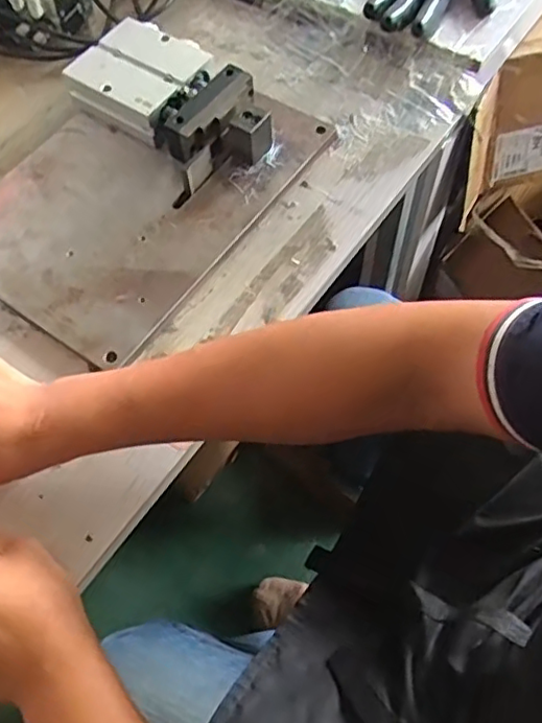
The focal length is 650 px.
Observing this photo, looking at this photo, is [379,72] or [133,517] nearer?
[133,517]

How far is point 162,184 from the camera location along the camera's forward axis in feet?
1.921

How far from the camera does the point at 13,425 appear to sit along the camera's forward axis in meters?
0.405

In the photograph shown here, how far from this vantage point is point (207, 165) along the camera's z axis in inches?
22.48

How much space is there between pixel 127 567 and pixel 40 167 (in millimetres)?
750

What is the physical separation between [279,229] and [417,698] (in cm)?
39.8

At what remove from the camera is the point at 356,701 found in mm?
529

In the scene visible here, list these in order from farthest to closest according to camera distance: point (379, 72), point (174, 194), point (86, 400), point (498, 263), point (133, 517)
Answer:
point (498, 263) > point (379, 72) > point (174, 194) > point (133, 517) > point (86, 400)

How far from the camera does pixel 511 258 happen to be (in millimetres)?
1018

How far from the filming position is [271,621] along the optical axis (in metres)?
1.036

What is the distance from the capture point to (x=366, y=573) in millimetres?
616

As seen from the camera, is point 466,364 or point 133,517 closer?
point 466,364

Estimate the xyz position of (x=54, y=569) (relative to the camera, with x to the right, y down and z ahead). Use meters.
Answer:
(-0.140, 0.135, 0.416)

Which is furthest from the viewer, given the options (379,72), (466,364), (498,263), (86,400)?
(498,263)

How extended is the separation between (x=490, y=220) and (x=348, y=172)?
0.543 metres

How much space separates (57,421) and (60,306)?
0.153m

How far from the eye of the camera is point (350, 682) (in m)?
0.549

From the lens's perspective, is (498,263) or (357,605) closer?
(357,605)

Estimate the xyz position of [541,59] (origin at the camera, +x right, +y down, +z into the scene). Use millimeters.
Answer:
(348, -390, 843)

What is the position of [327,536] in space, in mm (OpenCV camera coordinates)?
(98, 306, 1140)

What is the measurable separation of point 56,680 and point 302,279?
0.341 m

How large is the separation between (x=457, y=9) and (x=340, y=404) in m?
0.491

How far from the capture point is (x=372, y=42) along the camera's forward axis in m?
0.672
